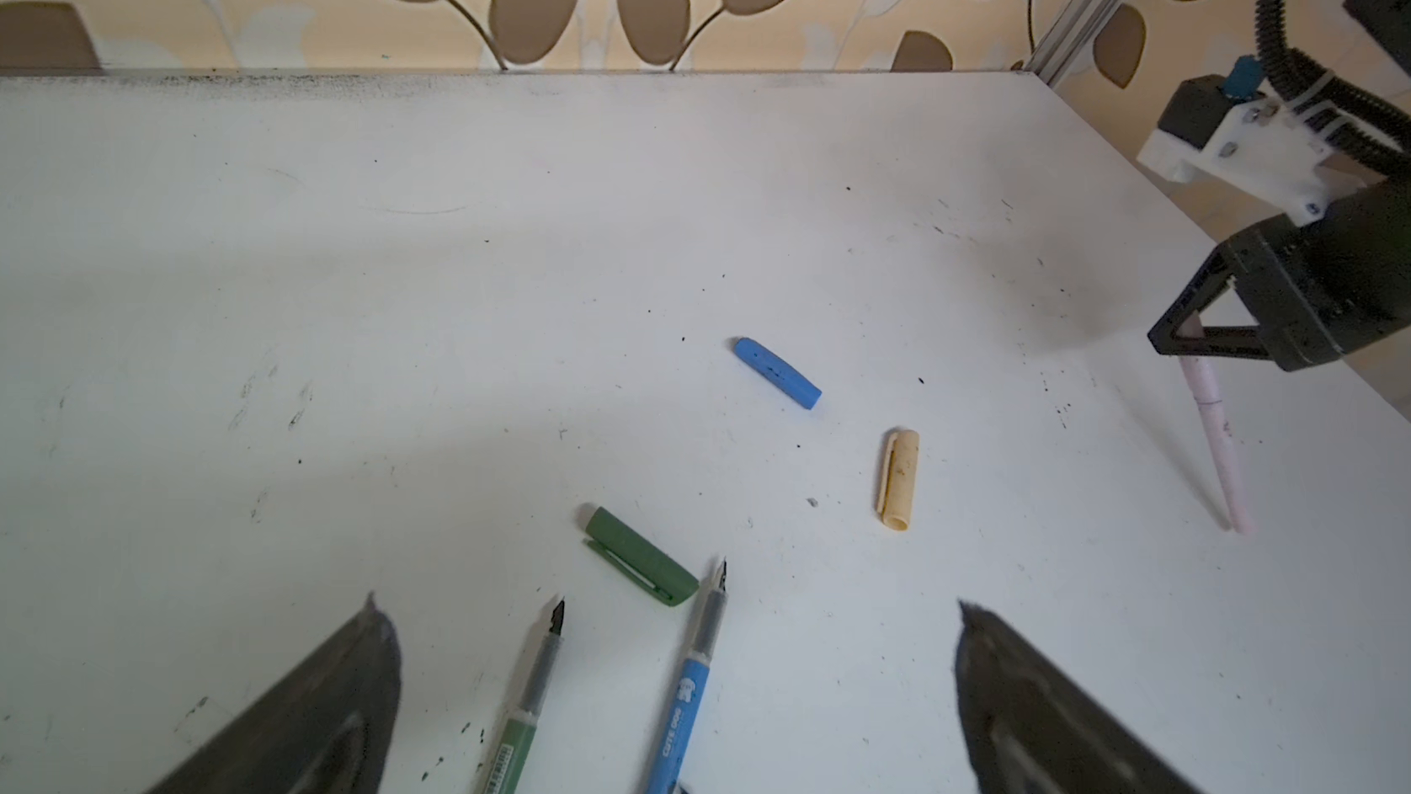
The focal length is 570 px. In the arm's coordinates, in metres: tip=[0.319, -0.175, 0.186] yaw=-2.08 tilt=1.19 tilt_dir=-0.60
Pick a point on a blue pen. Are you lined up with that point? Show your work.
Blue pen: pixel (681, 711)
Going straight down, the gripper lands at: (576, 764)
Gap right in the image ≈ 0.040 m
Gap up in the image ≈ 0.016 m
Image right, in the arm's axes = (cos(yaw), sin(yaw)) = (cos(-2.08), sin(-2.08)) = (-0.487, -0.873)
Image up, in the arm's axes = (-sin(yaw), cos(yaw)) = (0.873, -0.487)
Move = gap right × image right + gap up × image up = 0.040 × (-0.487, -0.873) + 0.016 × (0.873, -0.487) = (-0.006, -0.043) m
New position = tip + move = (0.319, -0.175) + (-0.006, -0.043) = (0.313, -0.218) m
Distance to move = √((-0.006)² + (-0.043)²) = 0.043 m
Lined up (within 0.02 m)? 0.043 ≥ 0.02, so no
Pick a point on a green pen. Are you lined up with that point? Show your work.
Green pen: pixel (523, 720)
Going straight down, the gripper lands at: (576, 764)
Gap right in the image ≈ -0.023 m
Gap up in the image ≈ 0.012 m
Image right, in the arm's axes = (cos(yaw), sin(yaw)) = (cos(-2.08), sin(-2.08)) = (-0.487, -0.873)
Image up, in the arm's axes = (-sin(yaw), cos(yaw)) = (0.873, -0.487)
Move = gap right × image right + gap up × image up = -0.023 × (-0.487, -0.873) + 0.012 × (0.873, -0.487) = (0.022, 0.014) m
New position = tip + move = (0.319, -0.175) + (0.022, 0.014) = (0.341, -0.161) m
Distance to move = √(0.022² + 0.014²) = 0.026 m
Lined up (within 0.02 m)? 0.026 ≥ 0.02, so no
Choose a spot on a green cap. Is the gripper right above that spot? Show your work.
Green cap: pixel (641, 557)
Going straight down, the gripper lands at: (576, 764)
Gap right in the image ≈ 0.021 m
Gap up in the image ≈ 0.073 m
Image right, in the arm's axes = (cos(yaw), sin(yaw)) = (cos(-2.08), sin(-2.08)) = (-0.487, -0.873)
Image up, in the arm's axes = (-sin(yaw), cos(yaw)) = (0.873, -0.487)
Move = gap right × image right + gap up × image up = 0.021 × (-0.487, -0.873) + 0.073 × (0.873, -0.487) = (0.054, -0.054) m
New position = tip + move = (0.319, -0.175) + (0.054, -0.054) = (0.373, -0.229) m
Distance to move = √(0.054² + (-0.054)²) = 0.076 m
Lined up (within 0.02 m)? 0.076 ≥ 0.02, so no
